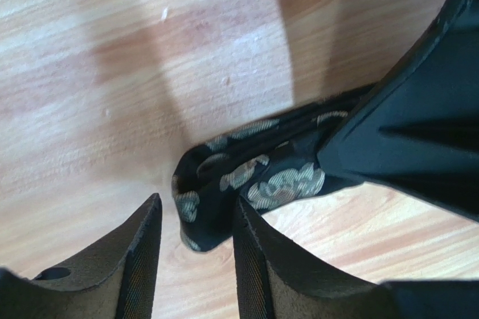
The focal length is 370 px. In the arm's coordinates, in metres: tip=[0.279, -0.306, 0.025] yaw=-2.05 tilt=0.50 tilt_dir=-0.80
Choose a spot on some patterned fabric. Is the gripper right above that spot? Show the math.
Patterned fabric: at (255, 163)
Where the gripper would land: (196, 201)
Gap right in the image ≈ 0.023 m
Gap up in the image ≈ 0.017 m
Image right, in the arm's axes = (cos(yaw), sin(yaw)) = (cos(-2.05), sin(-2.05)) = (-0.461, -0.887)
Image up, in the arm's axes = (-sin(yaw), cos(yaw)) = (0.887, -0.461)
Move = gap right × image right + gap up × image up = 0.023 × (-0.461, -0.887) + 0.017 × (0.887, -0.461) = (0.004, -0.028) m
New position = tip + move = (0.279, -0.306) + (0.004, -0.028) = (0.283, -0.334) m
Distance to move = √(0.004² + (-0.028)²) = 0.028 m
Lined up (within 0.02 m)? 0.028 ≥ 0.02, so no
